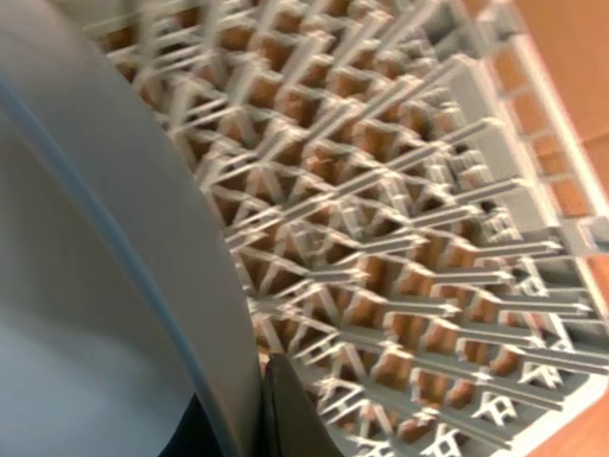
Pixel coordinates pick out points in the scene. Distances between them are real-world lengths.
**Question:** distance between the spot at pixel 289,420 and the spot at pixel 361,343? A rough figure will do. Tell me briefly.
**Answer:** Close to 32 centimeters.

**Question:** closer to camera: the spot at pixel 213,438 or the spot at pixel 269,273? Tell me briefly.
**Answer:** The nearer one is the spot at pixel 213,438.

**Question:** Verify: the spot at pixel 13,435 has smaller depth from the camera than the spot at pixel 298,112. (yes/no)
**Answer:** Yes

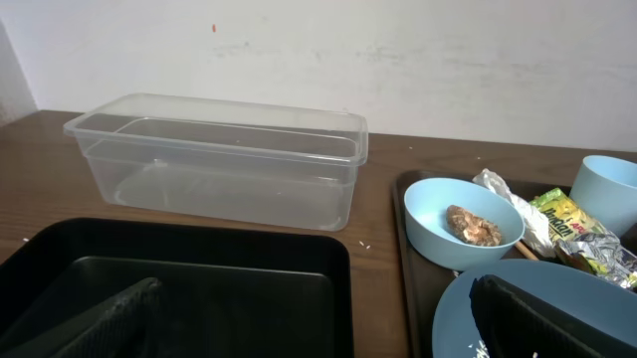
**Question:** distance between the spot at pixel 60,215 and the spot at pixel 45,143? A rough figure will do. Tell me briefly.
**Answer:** Close to 22 centimeters.

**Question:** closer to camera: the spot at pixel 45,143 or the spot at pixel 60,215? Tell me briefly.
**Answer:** The nearer one is the spot at pixel 60,215.

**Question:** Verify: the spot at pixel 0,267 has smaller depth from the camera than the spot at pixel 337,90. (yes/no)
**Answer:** Yes

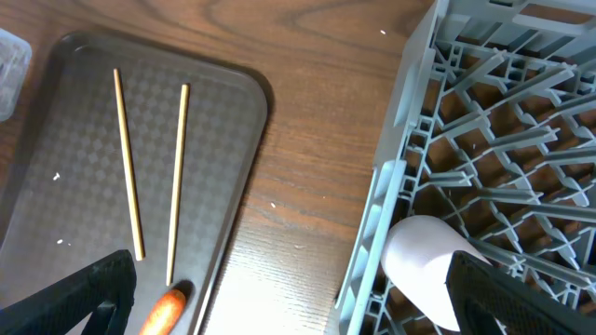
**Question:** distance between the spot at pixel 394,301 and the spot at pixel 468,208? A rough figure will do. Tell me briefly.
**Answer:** Close to 13 centimeters.

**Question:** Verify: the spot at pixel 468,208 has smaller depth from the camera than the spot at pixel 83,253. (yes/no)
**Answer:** Yes

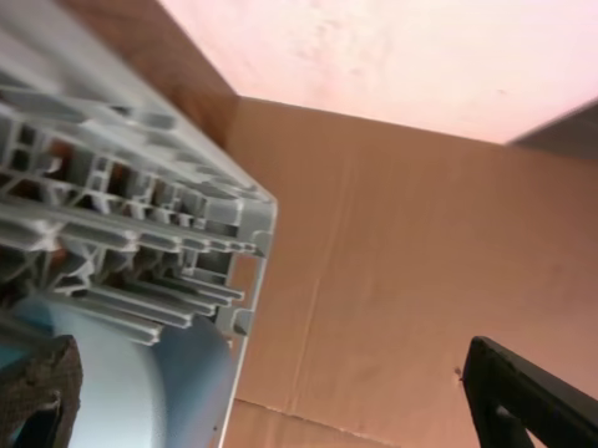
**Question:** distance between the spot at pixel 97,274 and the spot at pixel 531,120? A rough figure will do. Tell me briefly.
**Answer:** Close to 42 centimeters.

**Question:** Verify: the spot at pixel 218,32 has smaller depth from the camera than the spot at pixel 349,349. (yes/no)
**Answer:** Yes

